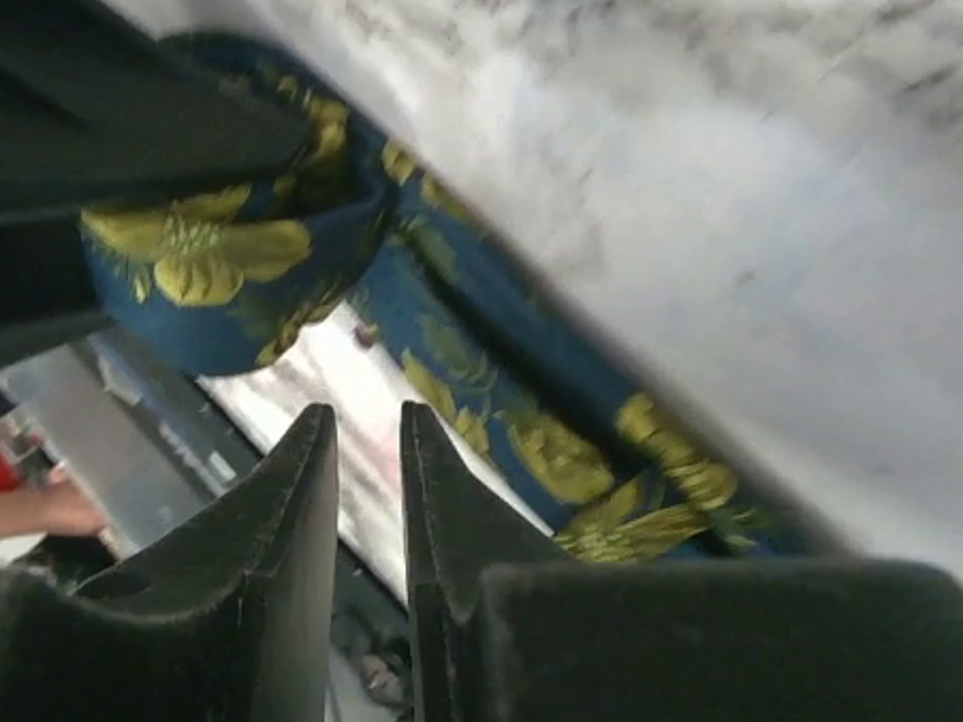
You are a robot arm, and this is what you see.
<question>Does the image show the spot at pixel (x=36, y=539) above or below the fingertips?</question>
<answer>below</answer>
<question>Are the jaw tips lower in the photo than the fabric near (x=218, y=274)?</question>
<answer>yes</answer>
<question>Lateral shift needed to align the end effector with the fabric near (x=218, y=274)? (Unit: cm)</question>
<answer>2.7 centimeters left</answer>
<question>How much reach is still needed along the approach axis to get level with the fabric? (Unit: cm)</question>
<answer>2.3 centimeters</answer>
